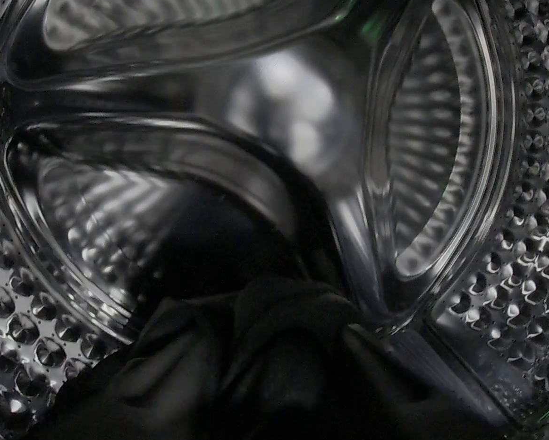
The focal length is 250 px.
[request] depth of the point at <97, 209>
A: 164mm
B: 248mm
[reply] A
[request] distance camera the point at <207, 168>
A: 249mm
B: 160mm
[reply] B
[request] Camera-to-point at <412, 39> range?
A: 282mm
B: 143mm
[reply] B
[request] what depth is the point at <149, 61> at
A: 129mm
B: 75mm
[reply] A
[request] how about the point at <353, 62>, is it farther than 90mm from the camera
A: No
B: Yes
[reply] B
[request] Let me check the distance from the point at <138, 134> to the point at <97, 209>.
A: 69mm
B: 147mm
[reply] A
